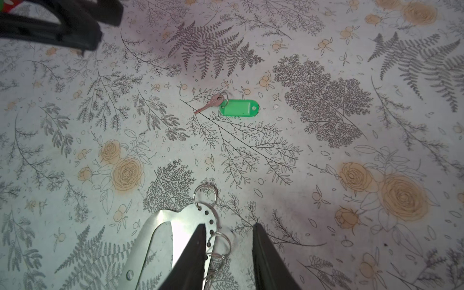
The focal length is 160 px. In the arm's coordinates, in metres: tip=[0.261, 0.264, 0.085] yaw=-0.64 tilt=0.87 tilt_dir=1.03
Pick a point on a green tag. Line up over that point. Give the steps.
Green tag: pixel (239, 108)
Going straight down, the gripper lands at: (236, 226)
Error right in the picture ≈ 0.007 m
Error up in the picture ≈ 0.125 m
Picture right, in the arm's axes = (cos(yaw), sin(yaw)) = (cos(-0.64), sin(-0.64)) = (0.802, -0.597)
Picture up, in the arm's axes = (-sin(yaw), cos(yaw)) = (0.597, 0.802)
Move = error right × picture right + error up × picture up = 0.007 × (0.802, -0.597) + 0.125 × (0.597, 0.802) = (0.080, 0.096) m
Goal = tip + move = (0.261, 0.264) + (0.080, 0.096) = (0.341, 0.360) m
Distance to move = √(0.080² + 0.096²) = 0.125 m
Lined up to begin with (within 0.02 m)? 0.125 ≥ 0.02, so no
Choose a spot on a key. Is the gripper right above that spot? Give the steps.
Key: pixel (216, 100)
Going straight down, the gripper lands at: (236, 226)
Error right in the picture ≈ -0.022 m
Error up in the picture ≈ 0.137 m
Picture right, in the arm's axes = (cos(yaw), sin(yaw)) = (cos(-0.64), sin(-0.64)) = (0.802, -0.597)
Picture up, in the arm's axes = (-sin(yaw), cos(yaw)) = (0.597, 0.802)
Move = error right × picture right + error up × picture up = -0.022 × (0.802, -0.597) + 0.137 × (0.597, 0.802) = (0.064, 0.123) m
Goal = tip + move = (0.261, 0.264) + (0.064, 0.123) = (0.325, 0.387) m
Distance to move = √(0.064² + 0.123²) = 0.139 m
Lined up (within 0.02 m)? 0.139 ≥ 0.02, so no
